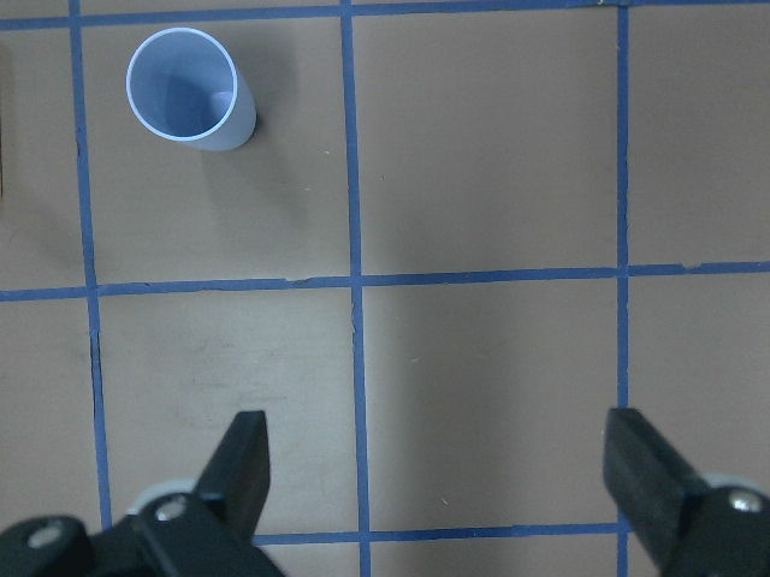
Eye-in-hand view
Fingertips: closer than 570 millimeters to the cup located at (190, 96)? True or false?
true

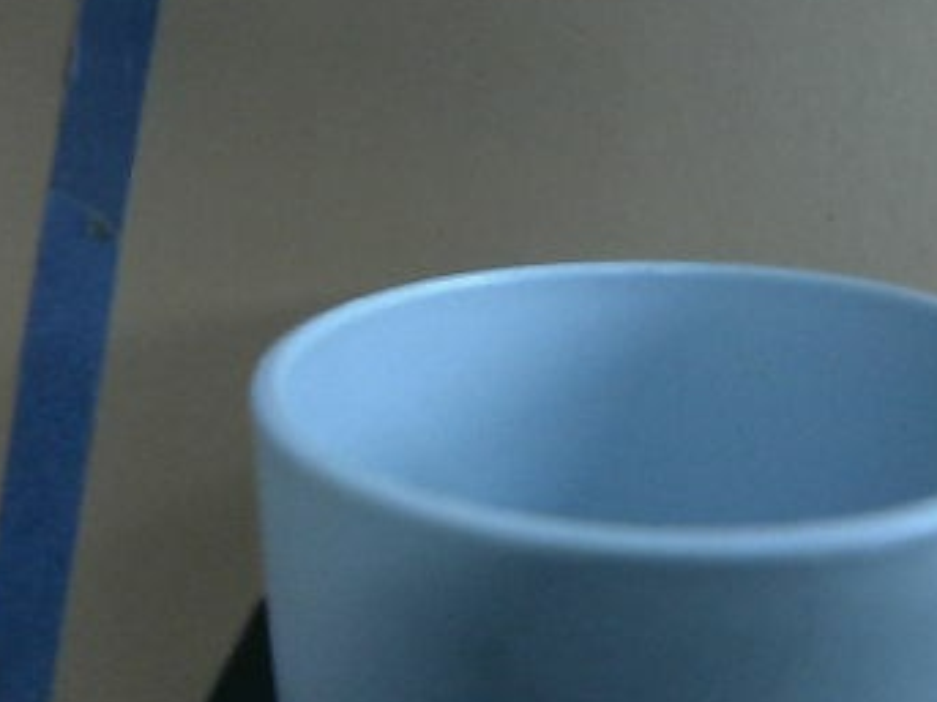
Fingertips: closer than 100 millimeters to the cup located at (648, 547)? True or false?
true

